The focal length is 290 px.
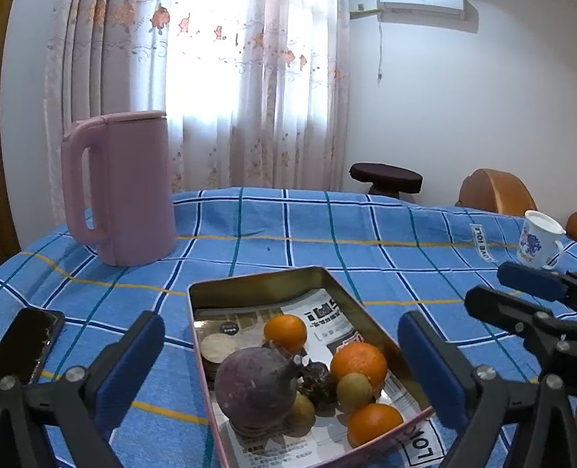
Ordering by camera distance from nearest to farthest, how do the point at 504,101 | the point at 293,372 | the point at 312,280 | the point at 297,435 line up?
the point at 293,372, the point at 297,435, the point at 312,280, the point at 504,101

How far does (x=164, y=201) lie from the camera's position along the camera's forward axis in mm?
382

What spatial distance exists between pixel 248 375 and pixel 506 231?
613mm

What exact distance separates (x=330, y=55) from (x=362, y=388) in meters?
2.387

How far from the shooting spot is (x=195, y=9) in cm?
89.1

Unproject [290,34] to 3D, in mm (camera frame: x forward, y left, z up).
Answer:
(1484, -23, 1276)

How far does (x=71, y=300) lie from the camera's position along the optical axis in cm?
26.3

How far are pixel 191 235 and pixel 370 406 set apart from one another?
1.264 feet

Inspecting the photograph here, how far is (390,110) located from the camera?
2.330 meters

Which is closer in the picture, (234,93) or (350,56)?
(234,93)

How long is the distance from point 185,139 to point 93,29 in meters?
0.670

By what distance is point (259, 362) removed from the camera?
145 mm

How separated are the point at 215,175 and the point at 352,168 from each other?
1.216m

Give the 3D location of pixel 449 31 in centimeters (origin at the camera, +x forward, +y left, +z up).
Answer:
(174.6, -147.0, 182.5)

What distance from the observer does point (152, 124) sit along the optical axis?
1.060 feet

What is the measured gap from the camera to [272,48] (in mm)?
1361

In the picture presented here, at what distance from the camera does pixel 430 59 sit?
196.0cm

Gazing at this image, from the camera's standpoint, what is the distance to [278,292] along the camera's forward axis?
11.97 inches

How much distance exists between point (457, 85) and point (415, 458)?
2.720m

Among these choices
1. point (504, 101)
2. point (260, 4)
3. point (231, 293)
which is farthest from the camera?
point (504, 101)

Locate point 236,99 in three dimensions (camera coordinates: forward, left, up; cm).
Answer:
(132.5, 26.2, 69.3)

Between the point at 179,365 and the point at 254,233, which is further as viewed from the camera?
the point at 254,233

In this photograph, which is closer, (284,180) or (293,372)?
(293,372)
